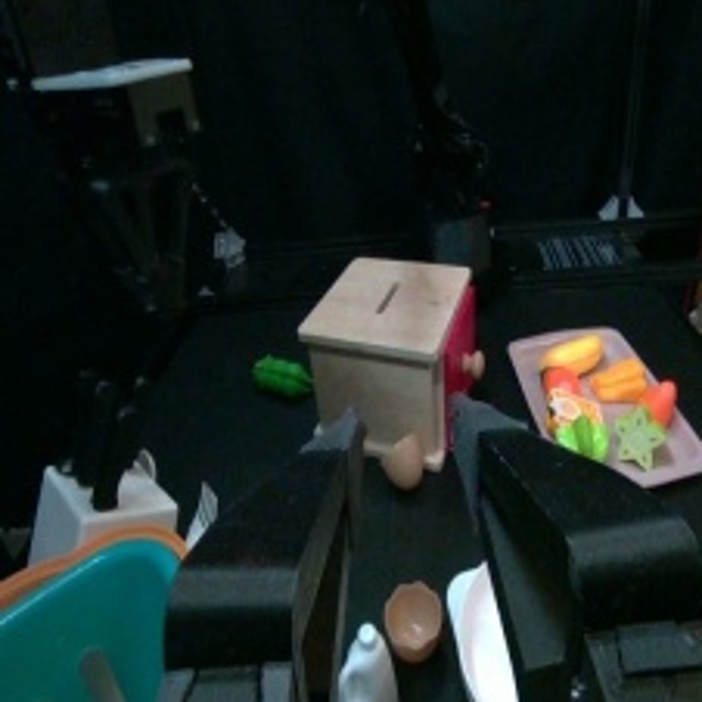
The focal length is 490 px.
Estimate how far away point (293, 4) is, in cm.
79.8
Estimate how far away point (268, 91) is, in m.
0.836
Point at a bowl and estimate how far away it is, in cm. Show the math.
Pixel: (411, 613)
Edges: (386, 622), (439, 622)
Size in the image = 439 - 386 = 53 px
Real size ≈ 4.0 cm
Distance from the camera = focal length * real size / size in the image = 490 * 4.0 / 53 = 37.0 cm
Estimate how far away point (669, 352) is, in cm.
60.6
